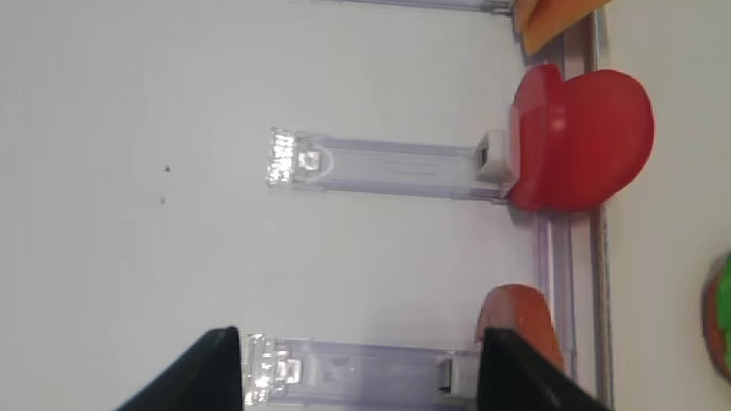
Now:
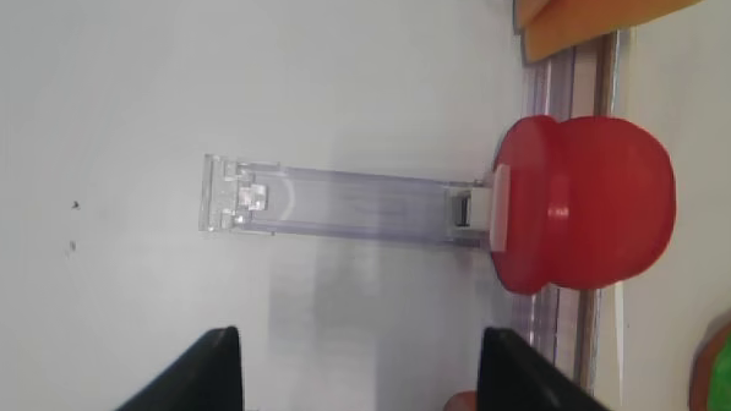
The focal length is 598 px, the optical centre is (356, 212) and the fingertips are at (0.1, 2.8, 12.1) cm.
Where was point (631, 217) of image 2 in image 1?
[619, 136]
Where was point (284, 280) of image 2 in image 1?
[335, 229]
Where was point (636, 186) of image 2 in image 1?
[621, 112]
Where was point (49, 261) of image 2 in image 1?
[143, 212]
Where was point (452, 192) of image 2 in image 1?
[473, 151]
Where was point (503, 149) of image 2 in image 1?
[515, 100]
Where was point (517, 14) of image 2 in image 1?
[515, 24]
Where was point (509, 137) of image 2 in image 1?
[519, 89]
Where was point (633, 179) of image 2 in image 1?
[618, 107]
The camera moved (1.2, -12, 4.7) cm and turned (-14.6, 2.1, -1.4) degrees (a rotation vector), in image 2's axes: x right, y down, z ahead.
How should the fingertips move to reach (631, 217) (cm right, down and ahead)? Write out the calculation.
Same point in image 1: (619, 136)
Lens distortion: small
Without the rotation = (619, 136) rotated by (14.6, -2.1, 1.4) degrees = (613, -18)
Parallax in y = -18 − 217 = -235 px
Pixels from centre = -18 − 212 = -230 px
Depth = (focal length × move down − pixels from centre × move ahead) / parallax = (598 × (-12) − (-230) × 4.7) / (-235) = (-7176 − (-1081)) / (-235) = -6095 / (-235) = 25.9 cm
Right of the camera ≈ 11.8 cm
Down from the camera ≈ 0.2 cm
From the fingertips = (right, down, depth) − fingertips = (11.8, 0.2, 25.9) − (0.1, 2.8, 12.1) = (11.7, -2.6, 13.8) cm
Is that point where the fingertips would close? no
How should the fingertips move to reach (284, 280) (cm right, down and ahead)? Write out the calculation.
Same point in image 1: (335, 229)
Lens distortion: small
Without the rotation = (335, 229) rotated by (14.6, -2.1, 1.4) degrees = (314, 73)
Parallax in y = 73 − 280 = -207 px
Pixels from centre = 73 − 212 = -139 px
Depth = (focal length × move down − pixels from centre × move ahead) / parallax = (598 × (-12) − (-139) × 4.7) / (-207) = (-7176 − (-653.3)) / (-207) = -6522.7 / (-207) = 31.5 cm
Right of the camera = (x − centre x) × depth / focal length = (284 − 356) × 31.5 / 598 = -3.8 cm
Down from the camera = (y − centre y) × depth / focal length = (280 − 212) × 31.5 / 598 = 3.6 cm
From the fingertips = (right, down, depth) − fingertips = (-3.8, 3.6, 31.5) − (0.1, 2.8, 12.1) = (-3.9, 0.8, 19.4) cm
Is that point where the fingertips would close? no
